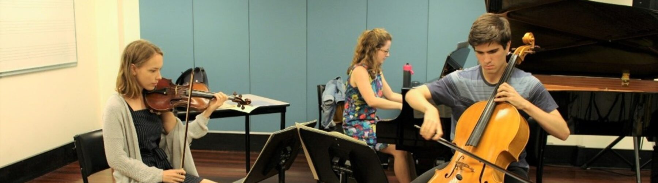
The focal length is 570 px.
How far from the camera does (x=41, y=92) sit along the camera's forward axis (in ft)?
14.8

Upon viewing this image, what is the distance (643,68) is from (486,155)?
7.36 feet

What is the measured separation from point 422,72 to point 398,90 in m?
0.27

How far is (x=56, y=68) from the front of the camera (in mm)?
4684

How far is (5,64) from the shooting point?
4.14 meters

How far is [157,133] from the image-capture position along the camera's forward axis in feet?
8.80

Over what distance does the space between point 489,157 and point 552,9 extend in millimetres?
1691

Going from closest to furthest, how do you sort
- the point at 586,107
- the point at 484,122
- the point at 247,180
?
the point at 484,122 → the point at 247,180 → the point at 586,107

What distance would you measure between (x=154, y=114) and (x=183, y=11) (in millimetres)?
2648

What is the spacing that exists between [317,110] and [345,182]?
2.68 m

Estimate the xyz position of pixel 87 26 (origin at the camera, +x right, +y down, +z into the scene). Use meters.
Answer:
(-2.13, -0.58, 5.06)

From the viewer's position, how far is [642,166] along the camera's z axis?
4.54m

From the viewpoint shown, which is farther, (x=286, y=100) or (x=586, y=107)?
(x=286, y=100)

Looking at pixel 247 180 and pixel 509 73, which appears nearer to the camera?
pixel 509 73

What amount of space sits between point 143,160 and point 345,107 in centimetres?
158

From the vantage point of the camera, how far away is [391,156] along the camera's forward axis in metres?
4.53

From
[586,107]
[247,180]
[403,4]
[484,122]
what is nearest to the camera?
[484,122]

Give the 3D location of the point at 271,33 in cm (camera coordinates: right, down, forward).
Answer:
(-52, -52, 514)

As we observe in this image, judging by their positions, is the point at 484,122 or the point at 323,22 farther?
the point at 323,22

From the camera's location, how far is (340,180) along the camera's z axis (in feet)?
8.51

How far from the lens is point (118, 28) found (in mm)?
5137

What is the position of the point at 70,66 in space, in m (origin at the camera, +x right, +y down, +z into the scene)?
(-2.20, -0.21, 4.85)

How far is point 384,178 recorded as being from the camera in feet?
8.13
